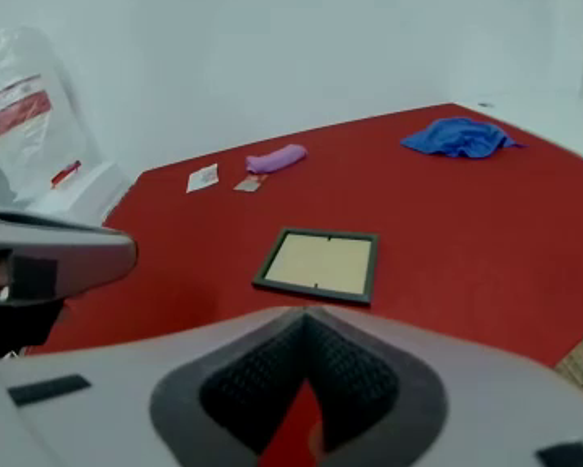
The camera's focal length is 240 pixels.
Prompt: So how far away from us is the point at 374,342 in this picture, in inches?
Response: Estimated at 3.1 inches.

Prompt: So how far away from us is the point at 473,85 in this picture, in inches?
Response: Estimated at 28.0 inches.

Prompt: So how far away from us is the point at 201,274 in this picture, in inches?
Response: Estimated at 14.7 inches.

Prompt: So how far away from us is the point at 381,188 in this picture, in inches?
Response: Estimated at 17.5 inches.

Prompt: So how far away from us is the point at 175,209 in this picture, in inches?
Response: Estimated at 21.3 inches.

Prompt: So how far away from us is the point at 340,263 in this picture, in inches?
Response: Estimated at 13.0 inches.

